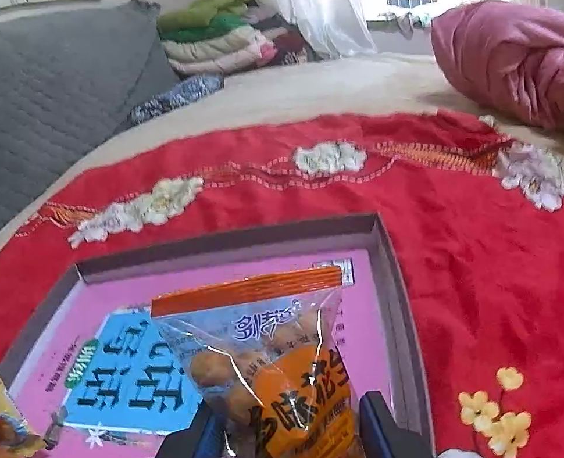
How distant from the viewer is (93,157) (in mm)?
854

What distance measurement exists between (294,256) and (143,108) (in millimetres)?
1119

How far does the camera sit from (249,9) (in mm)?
1917

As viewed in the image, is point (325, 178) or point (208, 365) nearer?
point (208, 365)

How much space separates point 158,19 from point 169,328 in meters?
1.993

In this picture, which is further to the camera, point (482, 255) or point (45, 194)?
point (45, 194)

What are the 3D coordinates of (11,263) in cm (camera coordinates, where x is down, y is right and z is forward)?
(2.5, -40.4, 42.2)

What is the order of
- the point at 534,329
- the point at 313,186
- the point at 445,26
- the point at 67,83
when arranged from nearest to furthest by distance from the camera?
the point at 534,329 < the point at 313,186 < the point at 445,26 < the point at 67,83

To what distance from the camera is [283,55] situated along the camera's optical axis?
1799mm

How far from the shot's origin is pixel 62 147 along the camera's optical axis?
891mm

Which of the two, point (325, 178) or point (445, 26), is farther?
point (445, 26)

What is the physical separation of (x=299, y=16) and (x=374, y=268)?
2.501 m

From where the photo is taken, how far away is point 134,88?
1284 mm

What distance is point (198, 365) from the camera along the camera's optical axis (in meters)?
0.097

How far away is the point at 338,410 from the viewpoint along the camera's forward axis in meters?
0.095

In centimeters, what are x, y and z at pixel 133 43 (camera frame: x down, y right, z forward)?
(-85.5, -64.3, 133.6)

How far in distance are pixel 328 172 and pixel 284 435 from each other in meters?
0.356

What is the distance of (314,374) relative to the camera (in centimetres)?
9.6

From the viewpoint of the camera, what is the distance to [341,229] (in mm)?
281

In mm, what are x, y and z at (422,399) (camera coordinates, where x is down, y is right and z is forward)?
(72, 61, 133)

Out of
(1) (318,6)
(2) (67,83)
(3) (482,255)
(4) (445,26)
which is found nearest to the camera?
(3) (482,255)

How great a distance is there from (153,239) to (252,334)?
30.2cm

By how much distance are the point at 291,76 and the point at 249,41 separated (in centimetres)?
60.7
